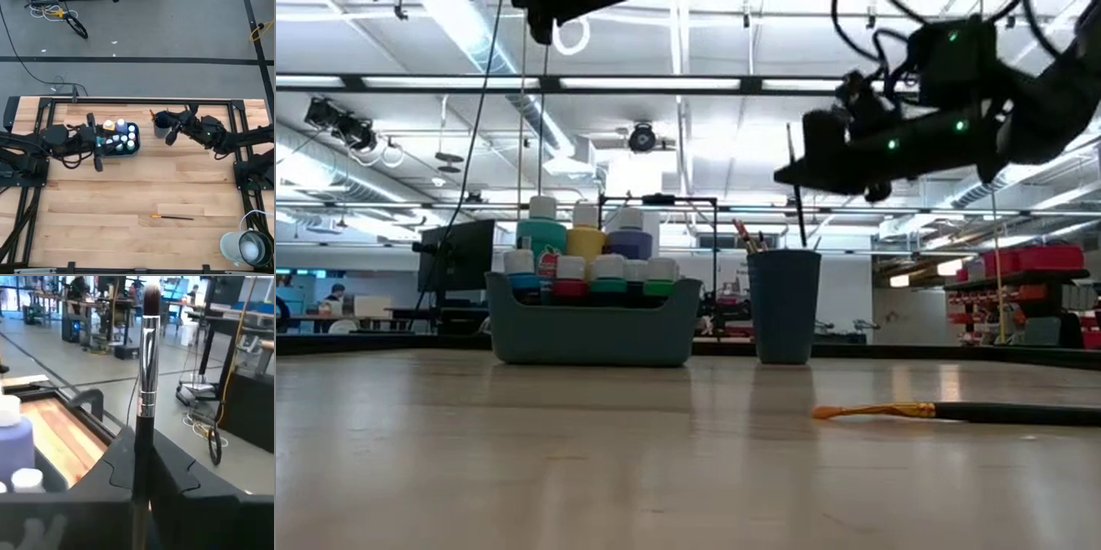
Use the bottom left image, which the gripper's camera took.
**please estimate depth for the spot at x=52, y=404
Options: 0.27 m | 0.18 m | 0.40 m | 0.59 m**
0.59 m

**what is distance of the dark handle located at x=142, y=431 to the camera
Options: 0.09 m | 0.06 m**
0.09 m

**Which would the camera see as farther away: the dark-handled paintbrush located at x=146, y=360 or the spot at x=5, y=351?
Options: the spot at x=5, y=351 | the dark-handled paintbrush located at x=146, y=360**
the spot at x=5, y=351

**checking depth order, the spot at x=247, y=387 or the spot at x=128, y=345 nearer the camera?
Options: the spot at x=128, y=345 | the spot at x=247, y=387**
the spot at x=247, y=387

**the depth at the spot at x=180, y=335?
Options: 4.18 m | 5.89 m**
5.89 m

**Would you say the spot at x=202, y=439 lies more than 3.7 m from where the camera is?
Options: Yes | No**
No

**How far back from the lens is the spot at x=74, y=525?
Options: 0.03 m | 0.02 m | 0.01 m | 0.06 m**
0.03 m

